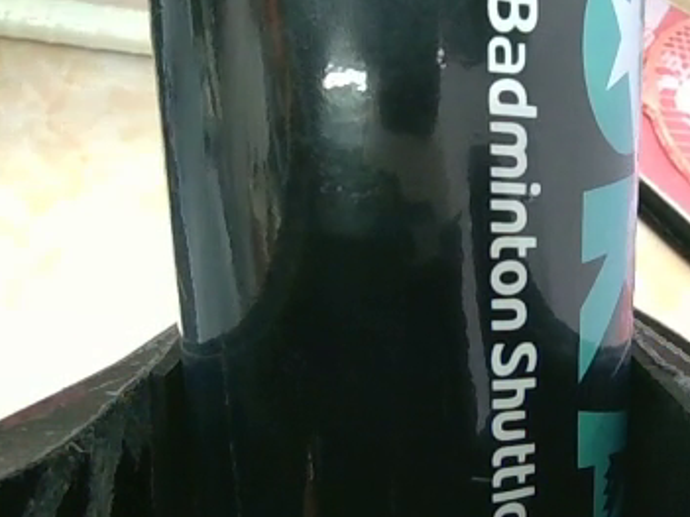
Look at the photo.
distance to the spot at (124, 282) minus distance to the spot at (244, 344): 30.5 cm.
